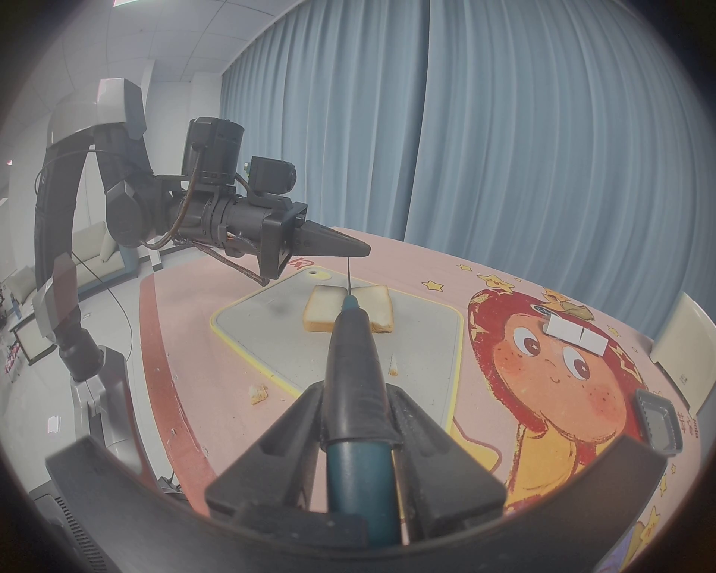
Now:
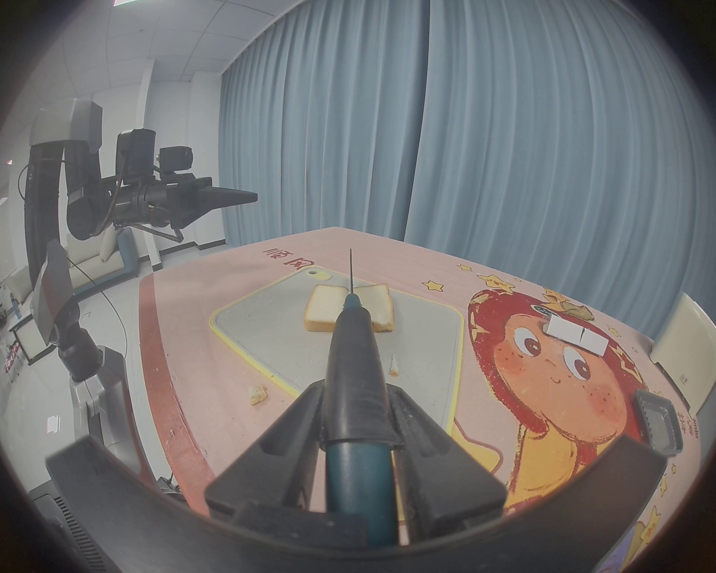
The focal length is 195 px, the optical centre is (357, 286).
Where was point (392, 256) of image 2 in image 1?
[392, 256]
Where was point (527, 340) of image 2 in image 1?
[526, 340]
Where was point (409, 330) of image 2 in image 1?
[408, 330]
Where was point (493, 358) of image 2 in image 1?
[492, 358]
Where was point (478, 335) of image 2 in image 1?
[477, 335]
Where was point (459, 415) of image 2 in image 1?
[458, 414]
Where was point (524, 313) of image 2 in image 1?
[523, 312]
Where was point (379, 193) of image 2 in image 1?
[379, 193]
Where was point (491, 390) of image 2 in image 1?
[490, 389]
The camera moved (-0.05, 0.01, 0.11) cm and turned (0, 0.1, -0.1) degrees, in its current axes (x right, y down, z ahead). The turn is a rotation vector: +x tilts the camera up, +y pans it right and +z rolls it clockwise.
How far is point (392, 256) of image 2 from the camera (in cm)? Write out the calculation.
Match in image 1: (392, 256)
Lens distortion: small
With the camera's turn undone = (392, 256) rotated by (0, -0.1, 0.1) degrees = (392, 256)
Parallax in x = 392 - 392 = 0 px, too small to triangulate
Depth by eye ≈ 42.7 cm
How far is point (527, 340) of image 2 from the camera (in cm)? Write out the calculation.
Match in image 1: (526, 340)
Lens distortion: too large to triangulate
Depth by eye ≈ 19.6 cm
